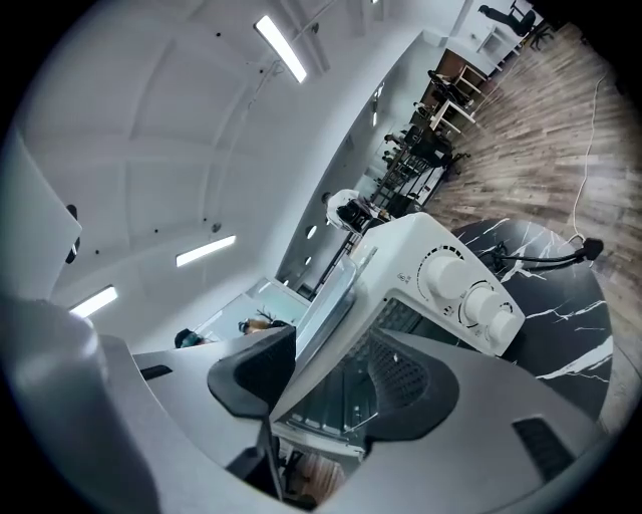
Give the depth of the surface at (397, 306) relative to the camera. Roughly is fine. -> Approximately 0.4 m.
Verify: the surface at (432, 166) has smaller depth from the camera than the surface at (308, 184). (Y/N) -> Y.
The surface at (274, 126) is how far from the camera? Roughly is fine. -> Estimated at 2.3 m.
Looking at this photo, what's the depth of the surface at (229, 200)? Roughly is fine. -> Close to 2.7 m.
Q: distance between the surface at (432, 166) and the surface at (455, 249)? Roughly is fine. -> Straight line: 3.1 m.
